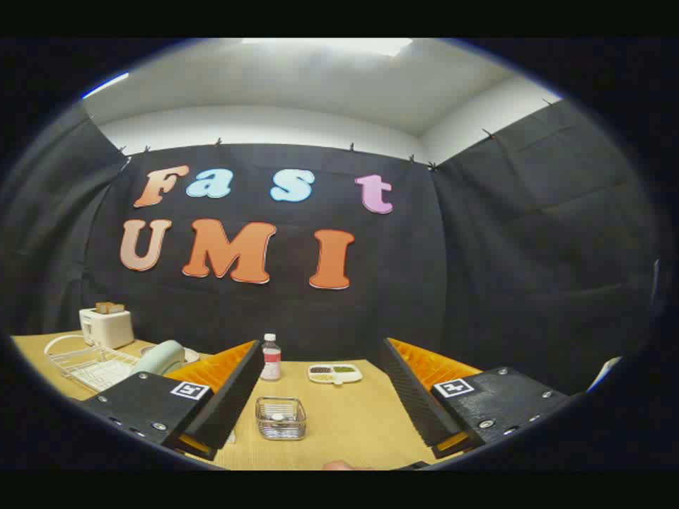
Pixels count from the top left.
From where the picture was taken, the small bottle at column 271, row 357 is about 52.2 centimetres away.
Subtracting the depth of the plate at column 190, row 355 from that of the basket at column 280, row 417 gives -24.8 centimetres.
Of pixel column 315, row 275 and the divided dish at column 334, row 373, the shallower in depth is the divided dish at column 334, row 373.
